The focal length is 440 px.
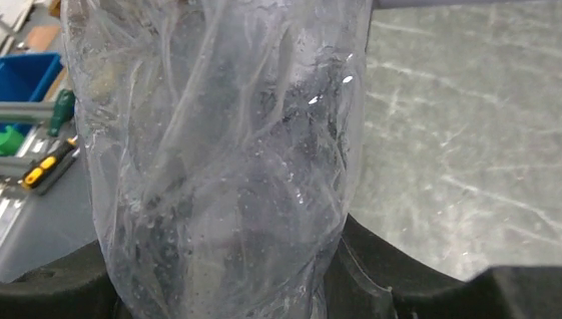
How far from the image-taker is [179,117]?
0.273 ft

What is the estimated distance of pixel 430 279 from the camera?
0.078 metres

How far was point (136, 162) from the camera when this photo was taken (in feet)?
0.276

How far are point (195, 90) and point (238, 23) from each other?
0.016 metres

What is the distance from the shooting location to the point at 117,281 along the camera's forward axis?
0.258ft

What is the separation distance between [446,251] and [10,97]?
1632 millimetres

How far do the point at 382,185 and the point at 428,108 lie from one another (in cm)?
13.0

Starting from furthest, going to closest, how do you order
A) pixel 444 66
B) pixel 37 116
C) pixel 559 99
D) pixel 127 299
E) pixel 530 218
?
pixel 37 116
pixel 444 66
pixel 559 99
pixel 530 218
pixel 127 299

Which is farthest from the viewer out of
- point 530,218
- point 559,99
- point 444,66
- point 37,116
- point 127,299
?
point 37,116

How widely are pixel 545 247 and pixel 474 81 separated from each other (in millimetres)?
237

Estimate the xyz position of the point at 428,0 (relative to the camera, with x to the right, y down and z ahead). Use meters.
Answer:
(0.242, -0.262, 0.711)

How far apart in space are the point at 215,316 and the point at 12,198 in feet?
2.485

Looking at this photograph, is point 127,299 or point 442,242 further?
point 442,242

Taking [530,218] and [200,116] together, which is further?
[530,218]

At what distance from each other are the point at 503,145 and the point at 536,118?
0.057 metres

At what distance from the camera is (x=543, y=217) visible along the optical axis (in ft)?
1.569

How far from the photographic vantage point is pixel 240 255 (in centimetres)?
9.1

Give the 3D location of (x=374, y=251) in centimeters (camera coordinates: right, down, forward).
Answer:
(1.9, 1.9, 9.2)

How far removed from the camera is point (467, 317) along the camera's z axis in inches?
1.60

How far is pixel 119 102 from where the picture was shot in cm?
8.5

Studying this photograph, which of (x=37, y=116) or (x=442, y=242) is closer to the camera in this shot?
(x=442, y=242)

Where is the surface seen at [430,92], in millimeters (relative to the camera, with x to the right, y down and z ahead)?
(205, -92, 602)

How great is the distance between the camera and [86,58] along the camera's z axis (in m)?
0.086
